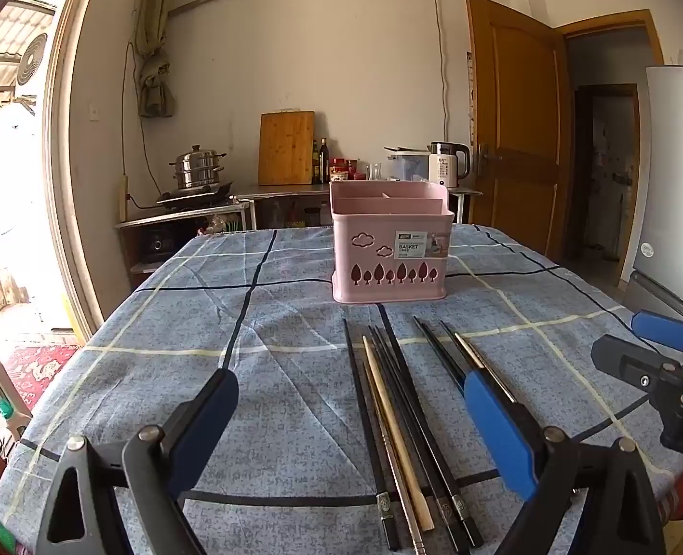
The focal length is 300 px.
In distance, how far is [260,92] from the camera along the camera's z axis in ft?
4.795

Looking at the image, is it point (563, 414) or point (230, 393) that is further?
point (563, 414)

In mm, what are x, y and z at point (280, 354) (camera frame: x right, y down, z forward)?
(-57, 72, 269)

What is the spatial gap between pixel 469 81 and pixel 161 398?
2.158m

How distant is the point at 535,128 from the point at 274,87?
155.8 centimetres

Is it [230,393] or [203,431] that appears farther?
[230,393]

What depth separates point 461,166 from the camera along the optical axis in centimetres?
132.0

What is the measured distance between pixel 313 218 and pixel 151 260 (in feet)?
3.081

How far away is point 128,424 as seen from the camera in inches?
6.74

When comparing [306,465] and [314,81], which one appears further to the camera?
[314,81]

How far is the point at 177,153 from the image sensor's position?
4.980ft

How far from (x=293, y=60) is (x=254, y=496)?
6.288 feet

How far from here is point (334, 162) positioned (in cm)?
160.8

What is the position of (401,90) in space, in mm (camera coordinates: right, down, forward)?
(354, -1143, 1524)

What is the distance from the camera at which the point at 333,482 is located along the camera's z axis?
14.9 centimetres

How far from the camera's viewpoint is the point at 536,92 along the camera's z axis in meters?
1.222

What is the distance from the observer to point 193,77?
4.419 feet
